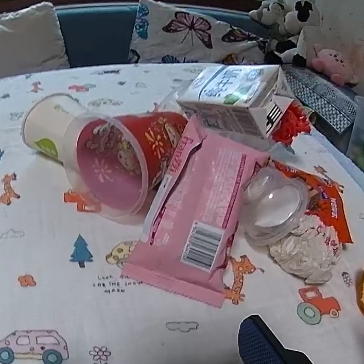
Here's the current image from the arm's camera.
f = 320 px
Looking at the spot at pixel (88, 264) and the white paper cup located at (47, 124), the camera sits closer to the spot at pixel (88, 264).
The camera is separated from the spot at pixel (206, 90) by 0.32 meters.
Looking through the camera, the spot at pixel (35, 107) is about 0.30 meters away.
Measured from the camera, the spot at pixel (38, 93) is 0.48 meters away.
The 3D distance between the spot at pixel (35, 107) and the white paper cup located at (47, 124) comes to 0.03 meters.
Looking through the camera, the spot at pixel (128, 313) is about 0.20 meters away.
In this photo, of the spot at pixel (163, 340) and the spot at pixel (179, 161), the more distant one is the spot at pixel (179, 161).
